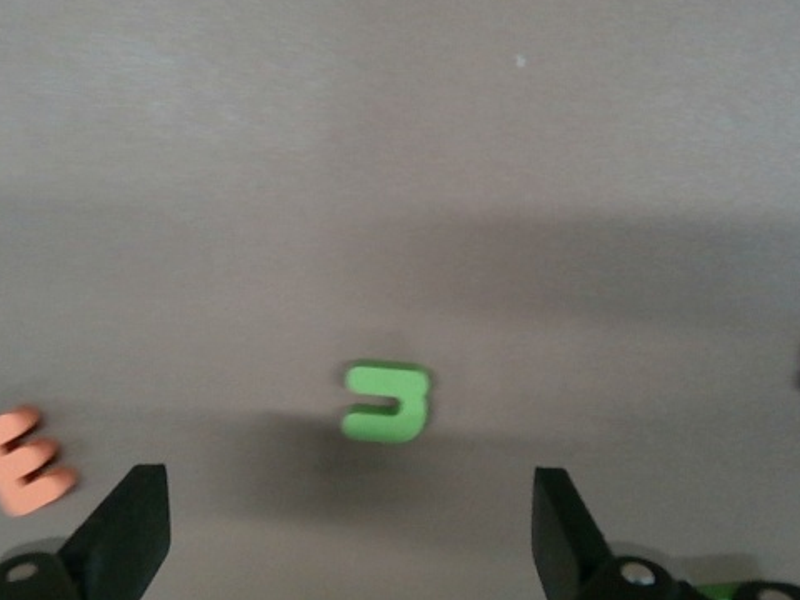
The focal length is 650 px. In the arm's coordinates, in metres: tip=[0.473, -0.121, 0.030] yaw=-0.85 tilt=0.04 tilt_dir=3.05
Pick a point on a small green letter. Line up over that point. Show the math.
Small green letter: pixel (397, 422)
Going straight down, the gripper lands at: (361, 444)
Gap right in the picture: about 0.011 m
Gap up in the picture: about 0.010 m
Picture right, in the arm's axes = (cos(yaw), sin(yaw)) = (cos(-0.85), sin(-0.85)) = (0.660, -0.751)
Picture up, in the arm's axes = (-sin(yaw), cos(yaw)) = (0.751, 0.660)
Move = gap right * picture right + gap up * picture up = 0.011 * (0.660, -0.751) + 0.010 * (0.751, 0.660) = (0.015, -0.002) m
New position = tip + move = (0.473, -0.121) + (0.015, -0.002) = (0.488, -0.123) m
Distance to move = sqrt(0.015^2 + (-0.002)^2) = 0.015 m
Lined up before moving (within 0.02 m)? 0.015 < 0.02, so yes
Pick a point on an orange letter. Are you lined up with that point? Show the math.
Orange letter: pixel (9, 464)
Going straight down, the gripper lands at: (361, 444)
Gap right in the picture: about -0.111 m
Gap up in the picture: about -0.004 m
Picture right, in the arm's axes = (cos(yaw), sin(yaw)) = (cos(-0.85), sin(-0.85)) = (0.660, -0.751)
Picture up, in the arm's axes = (-sin(yaw), cos(yaw)) = (0.751, 0.660)
Move = gap right * picture right + gap up * picture up = -0.111 * (0.660, -0.751) + (-0.004) * (0.751, 0.660) = (-0.076, 0.081) m
New position = tip + move = (0.473, -0.121) + (-0.076, 0.081) = (0.397, -0.040) m
Distance to move = sqrt((-0.076)^2 + 0.081^2) = 0.111 m
Lined up (within 0.02 m)? 0.111 >= 0.02, so no
